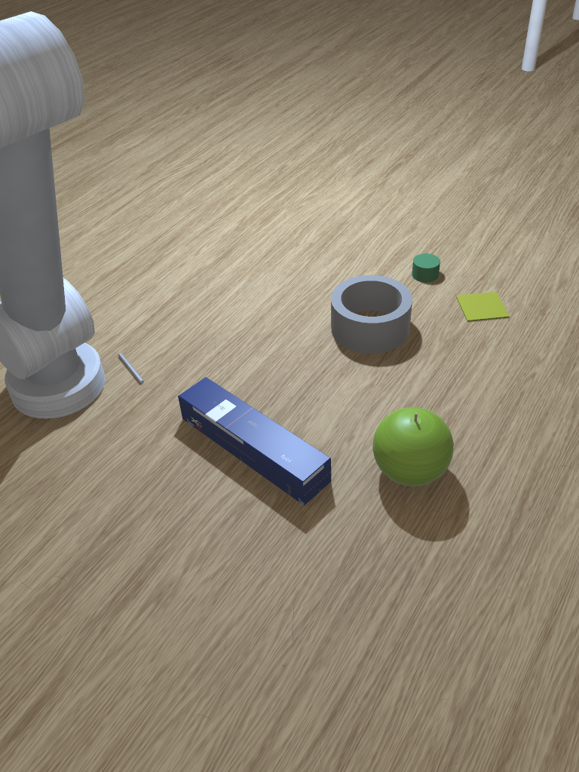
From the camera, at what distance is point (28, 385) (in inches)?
33.03

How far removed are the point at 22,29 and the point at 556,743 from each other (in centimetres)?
68.2

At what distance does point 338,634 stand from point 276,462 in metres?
0.18

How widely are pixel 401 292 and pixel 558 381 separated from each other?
0.711 ft

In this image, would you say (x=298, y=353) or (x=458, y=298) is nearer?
(x=298, y=353)

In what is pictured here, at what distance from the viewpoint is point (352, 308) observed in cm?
96.2

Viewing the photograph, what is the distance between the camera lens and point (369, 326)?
2.881 ft

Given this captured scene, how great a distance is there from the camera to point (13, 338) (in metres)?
0.76

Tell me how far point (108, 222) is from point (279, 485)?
0.62 metres

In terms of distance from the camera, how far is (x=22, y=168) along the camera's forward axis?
1.999ft

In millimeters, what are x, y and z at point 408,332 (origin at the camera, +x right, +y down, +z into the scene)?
(150, -67, 923)

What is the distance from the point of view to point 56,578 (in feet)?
2.26

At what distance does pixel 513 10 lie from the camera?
1.87 meters

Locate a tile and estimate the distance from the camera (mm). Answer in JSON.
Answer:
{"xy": [482, 306], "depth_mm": 964}

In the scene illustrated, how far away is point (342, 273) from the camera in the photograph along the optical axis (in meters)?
1.04

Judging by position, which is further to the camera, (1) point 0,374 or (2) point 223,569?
(1) point 0,374

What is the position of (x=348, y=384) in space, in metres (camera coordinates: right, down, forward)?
(0.070, -0.001, 0.868)
